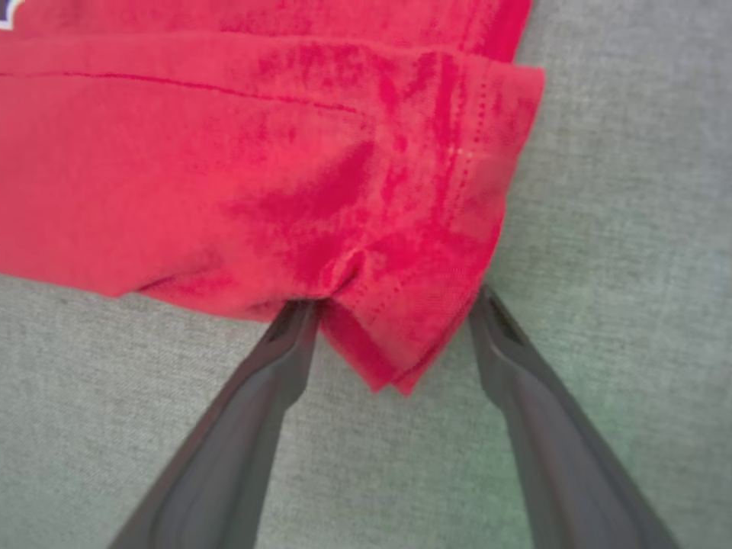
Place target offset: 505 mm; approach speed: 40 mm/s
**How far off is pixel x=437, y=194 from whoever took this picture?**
From the lens, pixel x=437, y=194 is about 9 cm away.

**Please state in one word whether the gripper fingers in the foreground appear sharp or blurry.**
Blurry

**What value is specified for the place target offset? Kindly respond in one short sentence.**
The place target offset is 505 mm.

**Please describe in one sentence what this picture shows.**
Two dark gripper fingers are positioned around the corner of a folded red cloth that lies on a grey, fabric-like surface.

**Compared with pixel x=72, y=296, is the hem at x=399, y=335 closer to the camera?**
Yes

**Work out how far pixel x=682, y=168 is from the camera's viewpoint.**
From the viewpoint of this photo, pixel x=682, y=168 is 8 cm away.

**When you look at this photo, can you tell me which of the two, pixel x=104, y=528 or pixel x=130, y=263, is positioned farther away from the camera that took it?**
Between pixel x=104, y=528 and pixel x=130, y=263, the one lying at greater depth is pixel x=104, y=528.

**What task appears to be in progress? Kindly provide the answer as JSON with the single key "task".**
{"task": "manipulating or folding a red cloth with a gripper"}

